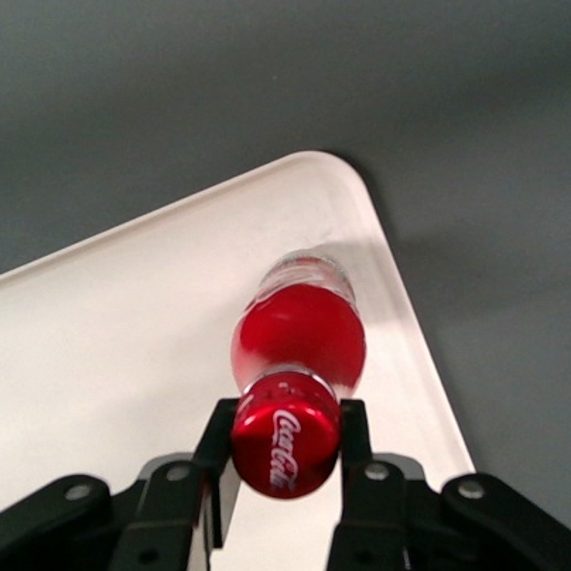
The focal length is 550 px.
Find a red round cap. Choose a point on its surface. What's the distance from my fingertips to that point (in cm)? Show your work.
Where the fingertips would meet: at (283, 430), depth ≈ 15.5 cm
Red round cap: at (287, 427), depth ≈ 12.8 cm
Forward = object depth − fingertip depth = 12.8 − 15.5 = -2.7 cm
Right of the fingertips ≈ 0.3 cm
Down from the fingertips ≈ -1.0 cm
Distance = √(forward² + right² + down²) = √((-2.7)² + 0.3² + (-1.0)²) = 2.9 cm
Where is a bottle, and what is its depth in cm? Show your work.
Position in the image: (300, 331)
Edge pixels: (232, 357), (352, 391)
Apparent size = √((352 − 232)² + (391 − 357)²) = 125 px
True size ≈ 4.2 cm
Distance from the camera = focal length × true size / apparent size = 550 × 4.2 / 125 = 18.5 cm
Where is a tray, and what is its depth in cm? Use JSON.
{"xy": [82, 362], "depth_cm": 34.2}
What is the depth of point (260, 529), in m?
0.348
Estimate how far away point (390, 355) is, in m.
0.330
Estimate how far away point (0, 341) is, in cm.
34.3
